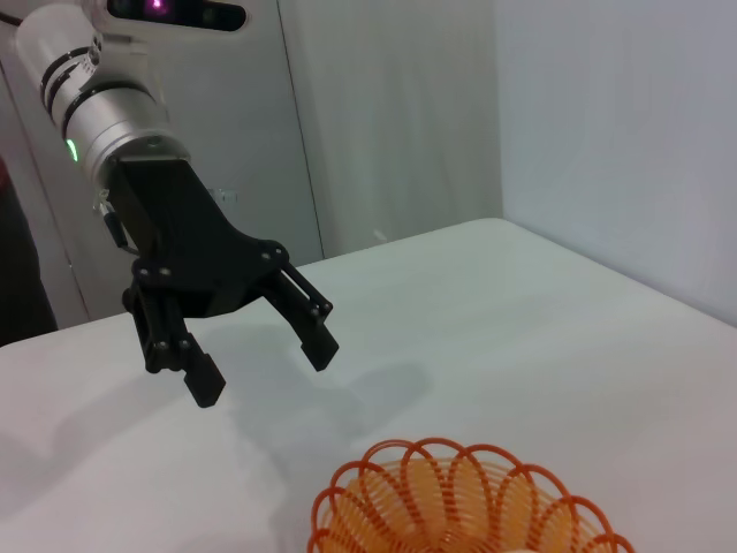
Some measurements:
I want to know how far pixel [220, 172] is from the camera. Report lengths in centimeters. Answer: Looks like 197.8 centimeters.
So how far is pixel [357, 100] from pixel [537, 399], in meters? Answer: They're about 1.204 meters apart.
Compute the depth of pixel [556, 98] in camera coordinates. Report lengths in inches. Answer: 29.2 inches, roughly.
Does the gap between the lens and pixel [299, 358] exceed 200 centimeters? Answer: no
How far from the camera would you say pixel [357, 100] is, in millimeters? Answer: Around 1616 millimeters.
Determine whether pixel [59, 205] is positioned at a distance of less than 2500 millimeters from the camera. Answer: yes
